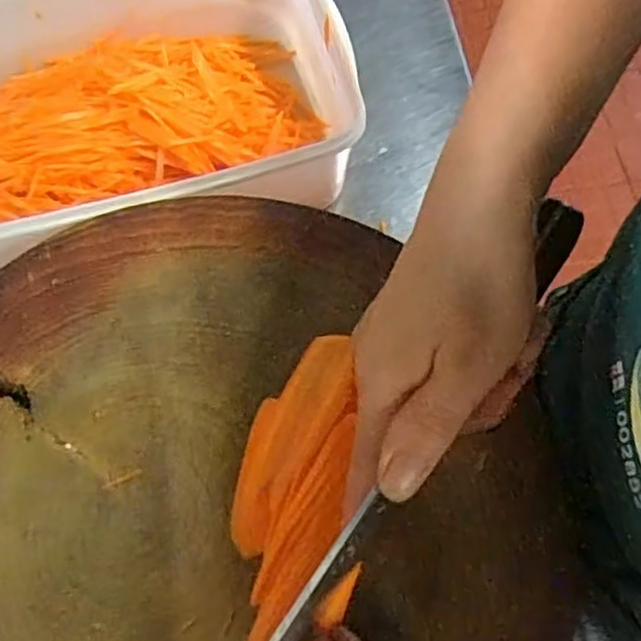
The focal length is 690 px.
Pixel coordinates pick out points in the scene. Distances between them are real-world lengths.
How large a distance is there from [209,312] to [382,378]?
0.18 m

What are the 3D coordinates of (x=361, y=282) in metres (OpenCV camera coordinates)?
(0.023, -0.023, 0.435)

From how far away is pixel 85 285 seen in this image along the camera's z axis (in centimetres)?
43.4

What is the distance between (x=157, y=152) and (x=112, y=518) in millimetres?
273

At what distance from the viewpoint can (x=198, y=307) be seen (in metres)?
0.43

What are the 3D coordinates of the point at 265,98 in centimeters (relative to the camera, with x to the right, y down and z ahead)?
(-4.9, -19.0, 59.0)

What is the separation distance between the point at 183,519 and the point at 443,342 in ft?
0.67

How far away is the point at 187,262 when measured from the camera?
0.44 m

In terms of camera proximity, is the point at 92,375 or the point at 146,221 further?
the point at 146,221

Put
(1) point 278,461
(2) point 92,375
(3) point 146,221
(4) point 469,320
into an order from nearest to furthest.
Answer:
(4) point 469,320 < (1) point 278,461 < (2) point 92,375 < (3) point 146,221

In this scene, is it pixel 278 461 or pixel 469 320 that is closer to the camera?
pixel 469 320

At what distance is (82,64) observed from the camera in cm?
54.4

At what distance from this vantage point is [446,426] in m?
0.26

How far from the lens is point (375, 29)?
25.71 inches

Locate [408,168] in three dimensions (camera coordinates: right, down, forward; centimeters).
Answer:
(7.2, -12.8, 59.0)

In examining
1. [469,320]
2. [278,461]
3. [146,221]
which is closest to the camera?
[469,320]

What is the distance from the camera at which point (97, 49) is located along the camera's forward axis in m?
0.57

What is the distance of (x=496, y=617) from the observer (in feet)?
1.19

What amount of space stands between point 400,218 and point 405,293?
31.6cm

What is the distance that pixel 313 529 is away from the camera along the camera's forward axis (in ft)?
1.14

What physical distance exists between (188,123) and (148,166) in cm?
4.5
